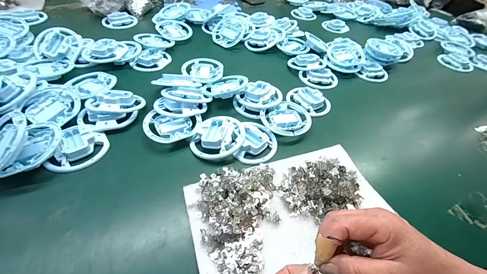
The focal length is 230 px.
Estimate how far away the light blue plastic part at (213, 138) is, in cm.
41.6
